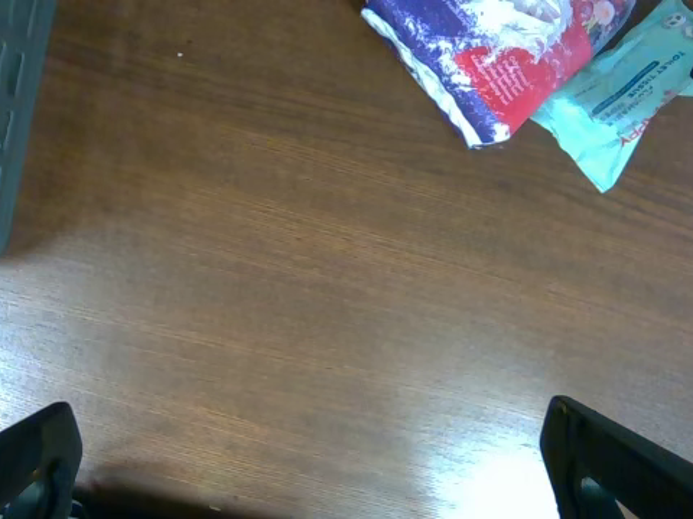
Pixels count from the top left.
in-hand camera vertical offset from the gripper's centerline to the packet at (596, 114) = up: 2.2 centimeters
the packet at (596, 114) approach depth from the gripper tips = 26.2 centimeters
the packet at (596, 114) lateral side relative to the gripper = right
